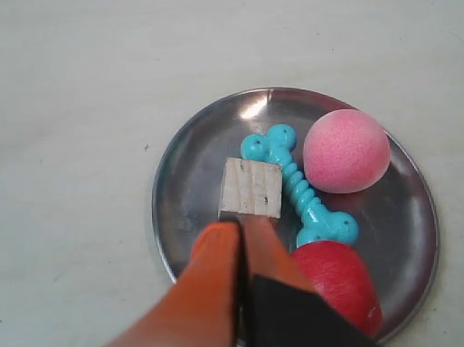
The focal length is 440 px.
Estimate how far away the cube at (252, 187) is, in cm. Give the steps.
Physical span ≈ 5.1 cm
Opposite edges: (221, 187), (282, 188)
Span in the image = √((282 − 221)² + (188 − 187)²) = 61 px
Distance from the camera = focal length × physical span ÷ span in the image = 440 × 5.1 ÷ 61 = 36.8 cm
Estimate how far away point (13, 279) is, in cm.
35.0
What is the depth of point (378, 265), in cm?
39.6
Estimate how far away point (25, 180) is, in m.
0.399
